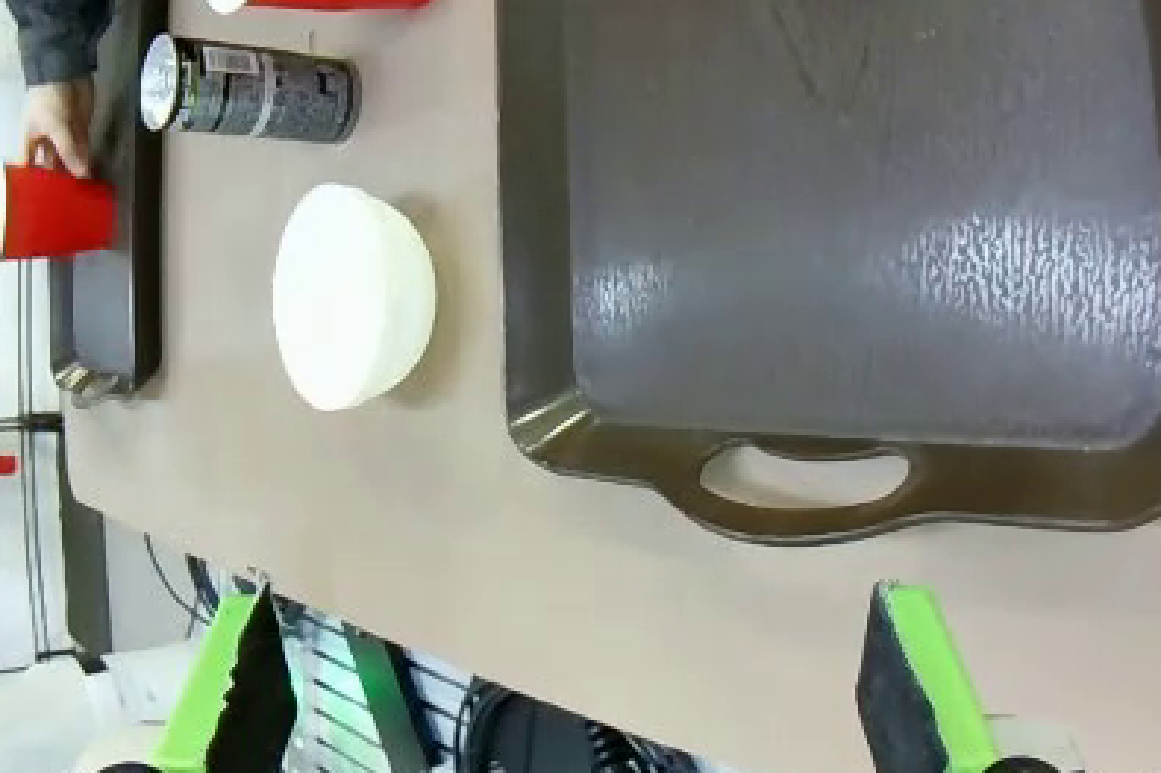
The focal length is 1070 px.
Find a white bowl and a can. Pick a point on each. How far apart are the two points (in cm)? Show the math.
White bowl: at (354, 280), depth ≈ 52.2 cm
Can: at (204, 89), depth ≈ 53.2 cm
Difference across the image ≈ 13.3 cm
Depth difference = 53.2 - 52.2 = 1.0 cm
Straight-line distance = √(difference across the image² + depth difference²) = √(13.3² + 1.0²) = 13.3 cm
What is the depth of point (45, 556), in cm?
409.0
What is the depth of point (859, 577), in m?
0.35
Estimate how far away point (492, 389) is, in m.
0.50
